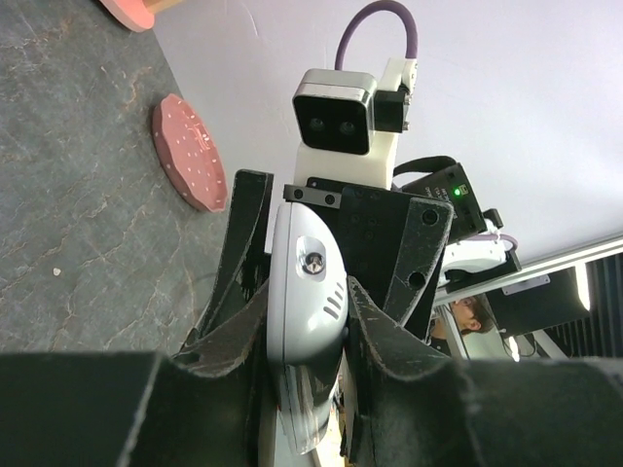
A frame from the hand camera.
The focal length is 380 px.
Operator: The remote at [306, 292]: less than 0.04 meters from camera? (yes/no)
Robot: No.
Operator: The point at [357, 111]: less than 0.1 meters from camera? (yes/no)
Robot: No.
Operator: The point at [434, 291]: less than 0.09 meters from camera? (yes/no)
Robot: No.
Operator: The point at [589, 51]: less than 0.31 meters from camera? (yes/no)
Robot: No.
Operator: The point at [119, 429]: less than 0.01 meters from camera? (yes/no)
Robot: No.
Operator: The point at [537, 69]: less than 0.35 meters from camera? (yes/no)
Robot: No.
